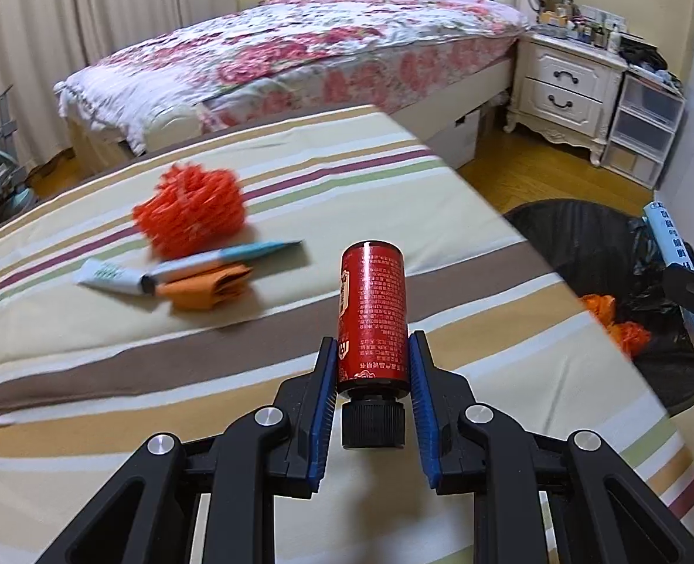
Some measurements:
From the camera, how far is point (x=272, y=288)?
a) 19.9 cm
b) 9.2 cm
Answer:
a
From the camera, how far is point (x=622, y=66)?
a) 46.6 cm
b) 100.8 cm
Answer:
b
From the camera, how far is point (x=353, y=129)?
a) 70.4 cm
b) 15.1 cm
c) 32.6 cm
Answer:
c
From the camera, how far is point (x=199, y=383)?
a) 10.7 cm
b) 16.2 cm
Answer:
b
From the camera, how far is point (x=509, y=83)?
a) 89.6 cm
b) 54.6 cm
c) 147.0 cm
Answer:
c
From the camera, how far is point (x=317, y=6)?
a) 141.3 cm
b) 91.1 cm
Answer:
a
